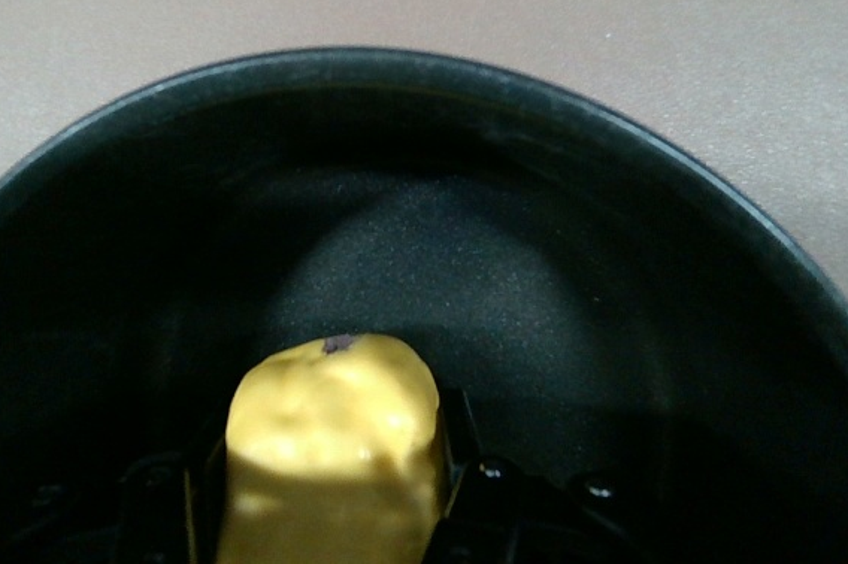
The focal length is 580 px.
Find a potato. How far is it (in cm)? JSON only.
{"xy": [332, 443], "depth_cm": 11.9}
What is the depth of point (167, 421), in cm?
16.5
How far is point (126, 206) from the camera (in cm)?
11.9
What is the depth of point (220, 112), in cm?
9.5
